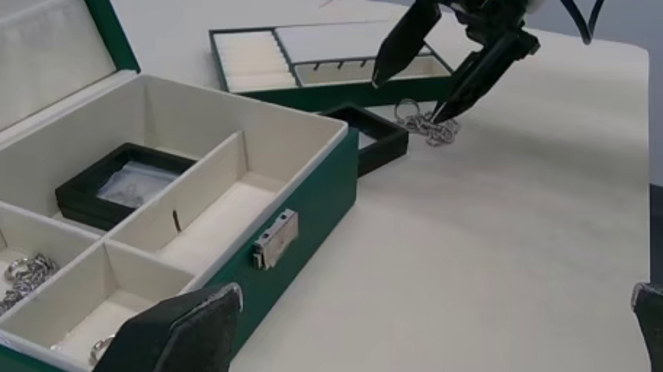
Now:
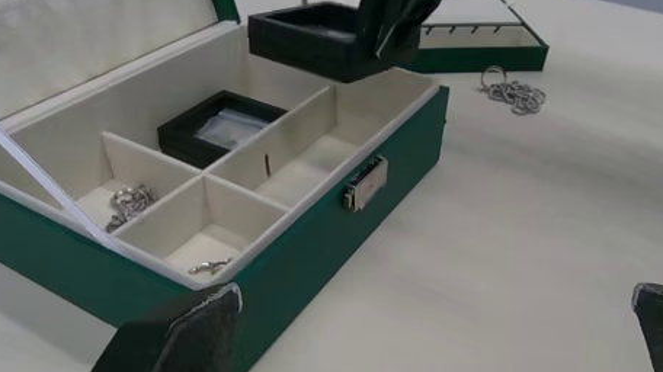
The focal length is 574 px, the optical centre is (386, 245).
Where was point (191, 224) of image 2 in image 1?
[94, 294]
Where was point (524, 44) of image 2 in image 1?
[435, 74]
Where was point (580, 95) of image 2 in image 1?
[493, 121]
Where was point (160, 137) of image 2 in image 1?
[59, 199]
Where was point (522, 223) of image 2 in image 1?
[442, 259]
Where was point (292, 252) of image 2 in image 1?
hidden
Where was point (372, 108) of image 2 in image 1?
[284, 152]
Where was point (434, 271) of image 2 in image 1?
[355, 319]
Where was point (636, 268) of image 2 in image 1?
[555, 296]
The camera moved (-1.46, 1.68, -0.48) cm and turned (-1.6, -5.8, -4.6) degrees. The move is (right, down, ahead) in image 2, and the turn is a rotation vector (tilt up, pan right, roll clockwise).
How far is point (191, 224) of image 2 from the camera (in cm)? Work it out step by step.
In image 1: (94, 294)
Lens distortion: small
Without the rotation = (94, 294) rotated by (1.6, 5.8, 4.6) degrees = (162, 256)
Disparity in y = 256 − 224 = 32 px
Pixels from centre = 256 − 245 = 11 px
Depth = (focal length × move down − pixels from centre × move ahead) / disparity = (574 × 1.68 − 11 × (-0.48)) / 32 = (964.32 − (-5.28)) / 32 = 969.6 / 32 = 30.3 cm
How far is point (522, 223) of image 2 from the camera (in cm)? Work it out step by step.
In image 1: (442, 259)
Lens distortion: small
Without the rotation = (442, 259) rotated by (1.6, 5.8, 4.6) degrees = (501, 250)
Disparity in y = 250 − 223 = 27 px
Pixels from centre = 250 − 245 = 5 px
Depth = (focal length × move down − pixels from centre × move ahead) / disparity = (574 × 1.68 − 5 × (-0.48)) / 27 = (964.32 − (-2.4)) / 27 = 966.72 / 27 = 35.8 cm
